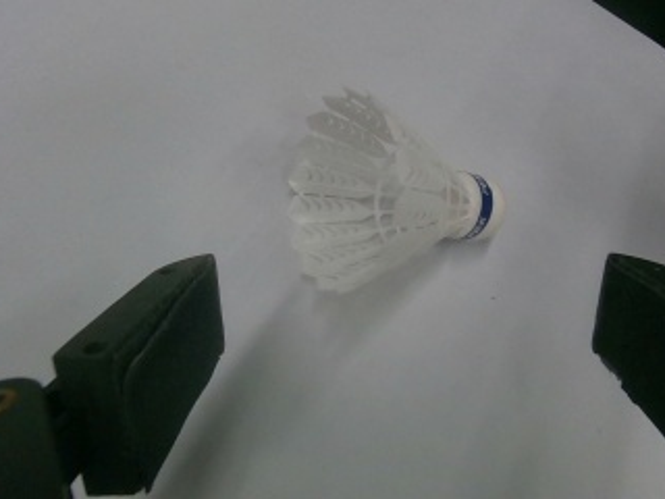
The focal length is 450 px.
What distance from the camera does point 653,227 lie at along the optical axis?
0.217 meters

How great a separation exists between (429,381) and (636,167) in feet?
0.602

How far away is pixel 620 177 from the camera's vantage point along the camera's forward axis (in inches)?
9.02

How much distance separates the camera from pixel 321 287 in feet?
0.509

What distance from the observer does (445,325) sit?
6.42 inches

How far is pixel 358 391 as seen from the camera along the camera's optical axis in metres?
0.144

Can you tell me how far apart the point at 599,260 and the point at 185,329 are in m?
0.189

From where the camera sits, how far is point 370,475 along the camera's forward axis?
0.134m

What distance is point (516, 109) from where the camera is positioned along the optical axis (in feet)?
0.766

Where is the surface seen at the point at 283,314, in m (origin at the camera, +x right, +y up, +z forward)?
(-0.016, -0.022, 0.150)

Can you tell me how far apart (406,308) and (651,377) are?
93 millimetres

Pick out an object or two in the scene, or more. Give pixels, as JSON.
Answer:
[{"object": "shuttlecock", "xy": [387, 204]}]

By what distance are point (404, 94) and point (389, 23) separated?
52 millimetres

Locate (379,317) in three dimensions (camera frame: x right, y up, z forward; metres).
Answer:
(0.017, -0.024, 0.158)

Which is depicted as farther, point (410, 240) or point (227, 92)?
point (227, 92)

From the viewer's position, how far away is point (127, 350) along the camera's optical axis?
64 millimetres

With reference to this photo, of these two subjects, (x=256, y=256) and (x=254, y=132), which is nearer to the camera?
(x=256, y=256)

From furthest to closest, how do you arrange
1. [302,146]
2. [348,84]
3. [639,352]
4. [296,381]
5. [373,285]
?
[348,84]
[302,146]
[373,285]
[296,381]
[639,352]
